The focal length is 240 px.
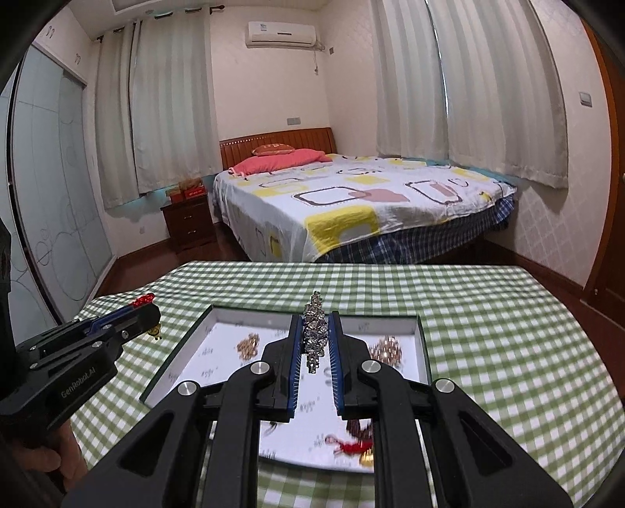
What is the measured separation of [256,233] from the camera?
1.00 metres

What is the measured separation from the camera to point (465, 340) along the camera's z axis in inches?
11.22

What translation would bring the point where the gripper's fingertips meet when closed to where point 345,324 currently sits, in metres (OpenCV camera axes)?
(0.041, 0.054, 0.204)

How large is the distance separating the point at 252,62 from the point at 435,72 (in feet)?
6.46

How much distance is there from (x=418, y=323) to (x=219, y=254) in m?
1.88

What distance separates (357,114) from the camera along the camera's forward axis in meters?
2.23

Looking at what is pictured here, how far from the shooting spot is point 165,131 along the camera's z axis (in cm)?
175.8

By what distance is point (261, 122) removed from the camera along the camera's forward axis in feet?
7.58

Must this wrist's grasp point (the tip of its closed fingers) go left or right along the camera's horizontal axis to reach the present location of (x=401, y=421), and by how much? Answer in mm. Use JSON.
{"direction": "right", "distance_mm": 20}

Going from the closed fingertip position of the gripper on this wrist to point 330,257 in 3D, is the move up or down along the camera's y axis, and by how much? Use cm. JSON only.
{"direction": "up", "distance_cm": 4.7}

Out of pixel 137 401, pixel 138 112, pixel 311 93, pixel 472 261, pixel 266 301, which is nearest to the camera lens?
pixel 137 401

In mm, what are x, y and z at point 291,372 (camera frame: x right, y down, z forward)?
(-8, 37, 74)

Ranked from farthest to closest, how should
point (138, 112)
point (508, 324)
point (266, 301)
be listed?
point (138, 112) → point (266, 301) → point (508, 324)

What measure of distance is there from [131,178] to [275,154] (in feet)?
4.85

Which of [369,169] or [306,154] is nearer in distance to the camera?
[369,169]

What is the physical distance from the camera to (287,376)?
7.0cm

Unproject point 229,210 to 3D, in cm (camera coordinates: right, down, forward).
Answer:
(-61.8, -36.9, 161.3)

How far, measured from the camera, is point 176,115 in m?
1.75

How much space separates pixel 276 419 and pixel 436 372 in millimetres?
267

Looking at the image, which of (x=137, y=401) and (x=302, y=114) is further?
(x=302, y=114)

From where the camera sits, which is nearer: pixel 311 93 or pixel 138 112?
pixel 138 112

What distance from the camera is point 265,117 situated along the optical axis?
7.570 ft

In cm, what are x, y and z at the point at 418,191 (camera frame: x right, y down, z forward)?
(42.2, -28.9, 89.4)

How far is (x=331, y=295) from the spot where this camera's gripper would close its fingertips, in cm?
32.4

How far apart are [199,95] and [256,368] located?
8.758 feet

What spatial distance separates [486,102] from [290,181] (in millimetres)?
1361

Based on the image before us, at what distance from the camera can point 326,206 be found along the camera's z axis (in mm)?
698
